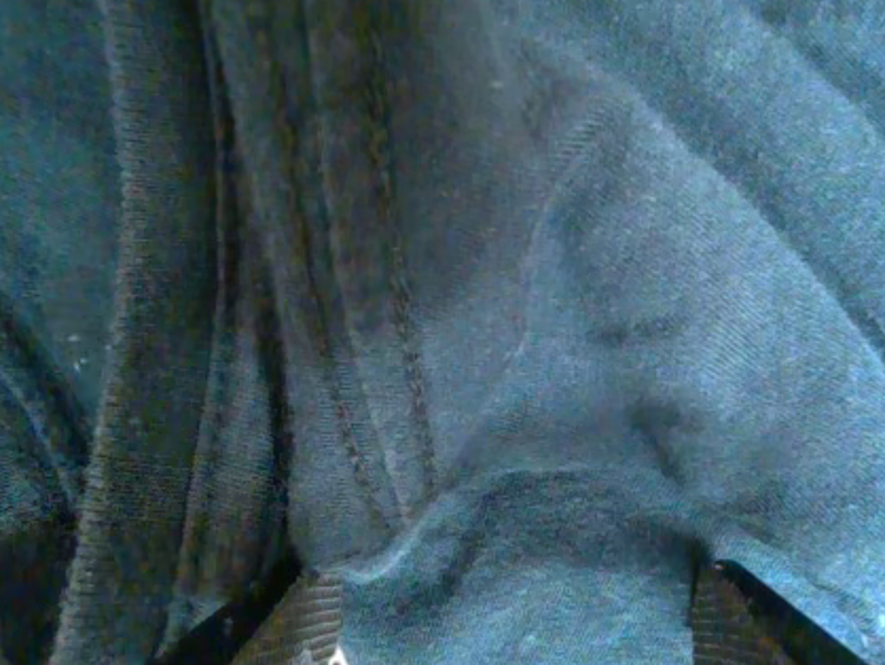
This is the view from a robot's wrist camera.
To line the gripper up with the fabric seen at (517, 280) in its own frame, it must move 4 cm up.
Along where the gripper points, the separation between its tips and the fabric seen at (517, 280) is 1 cm.
